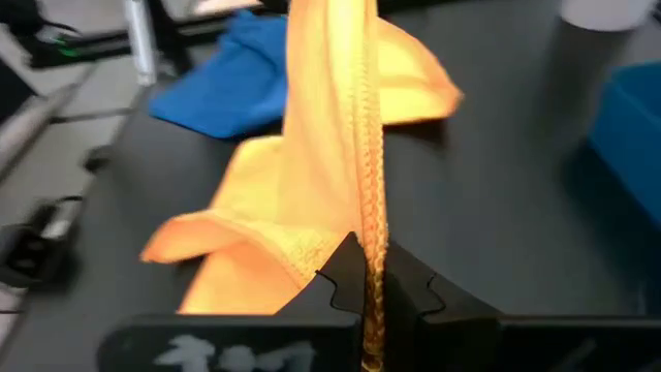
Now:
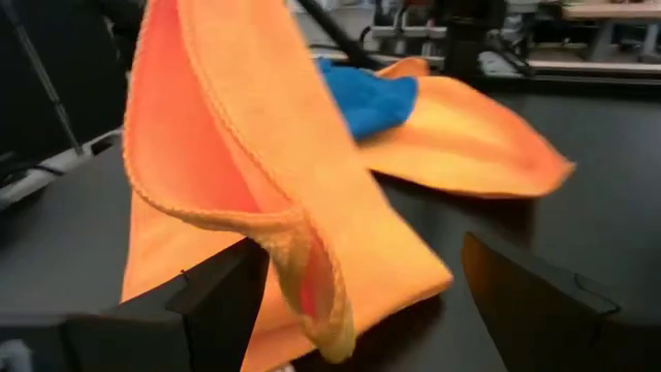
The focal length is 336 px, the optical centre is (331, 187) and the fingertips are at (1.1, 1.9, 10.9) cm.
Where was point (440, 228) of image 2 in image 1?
[395, 161]
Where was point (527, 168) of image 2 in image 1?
[435, 93]
